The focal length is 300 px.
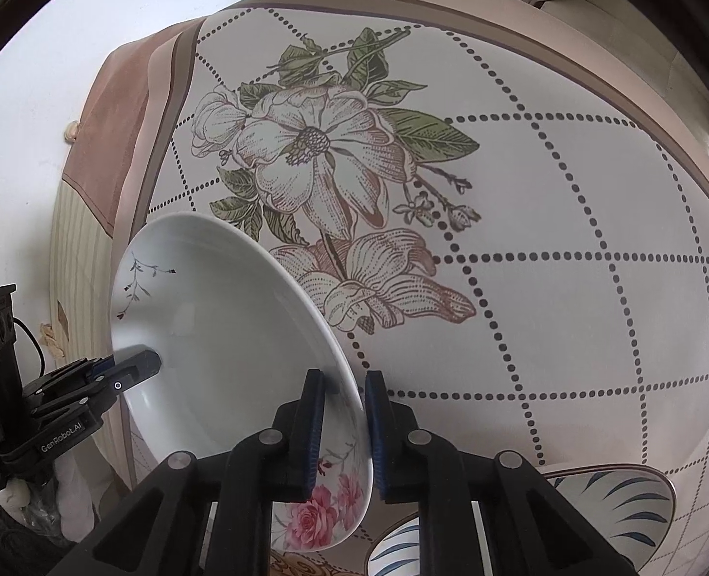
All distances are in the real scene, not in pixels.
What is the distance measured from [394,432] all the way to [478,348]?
5.8 centimetres

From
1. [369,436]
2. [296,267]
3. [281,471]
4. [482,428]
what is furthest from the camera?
[296,267]

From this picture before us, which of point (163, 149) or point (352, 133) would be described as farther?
point (163, 149)

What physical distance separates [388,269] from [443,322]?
32 mm

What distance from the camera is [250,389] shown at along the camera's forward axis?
0.155 m

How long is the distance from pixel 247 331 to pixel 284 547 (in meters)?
0.125

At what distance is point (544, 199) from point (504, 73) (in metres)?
0.060

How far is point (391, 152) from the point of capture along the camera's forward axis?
0.398 feet

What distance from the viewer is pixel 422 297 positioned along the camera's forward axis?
0.408 ft

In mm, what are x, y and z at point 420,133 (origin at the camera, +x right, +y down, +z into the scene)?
(29, -66, 115)

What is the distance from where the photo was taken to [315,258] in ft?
0.463

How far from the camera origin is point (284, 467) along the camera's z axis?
0.067m

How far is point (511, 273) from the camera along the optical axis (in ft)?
0.357

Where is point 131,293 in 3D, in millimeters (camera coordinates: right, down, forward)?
(-140, 2, 151)

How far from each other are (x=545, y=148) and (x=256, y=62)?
16.6cm

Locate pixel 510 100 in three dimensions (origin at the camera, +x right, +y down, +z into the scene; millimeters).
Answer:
(67, -81, 98)

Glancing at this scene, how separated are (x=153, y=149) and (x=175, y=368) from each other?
17.4cm

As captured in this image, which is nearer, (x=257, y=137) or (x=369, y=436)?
(x=369, y=436)

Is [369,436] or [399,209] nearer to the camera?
[369,436]

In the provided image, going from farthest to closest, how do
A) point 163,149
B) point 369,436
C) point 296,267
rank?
point 163,149
point 296,267
point 369,436

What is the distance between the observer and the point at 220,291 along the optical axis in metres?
0.145

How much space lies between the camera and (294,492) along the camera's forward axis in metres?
0.060

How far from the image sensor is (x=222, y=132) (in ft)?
0.508
